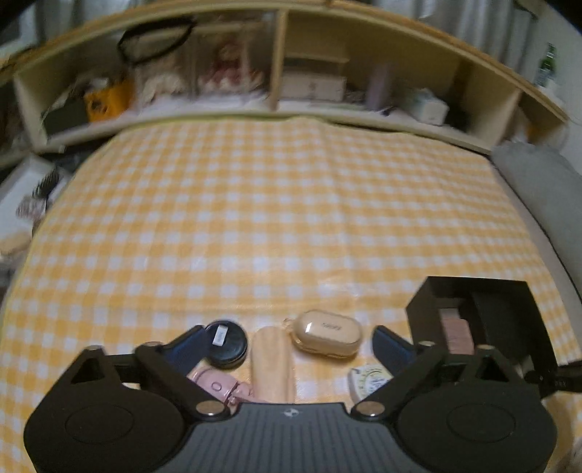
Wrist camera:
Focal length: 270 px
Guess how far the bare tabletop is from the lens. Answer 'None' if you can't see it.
None
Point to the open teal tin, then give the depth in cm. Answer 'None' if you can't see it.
None
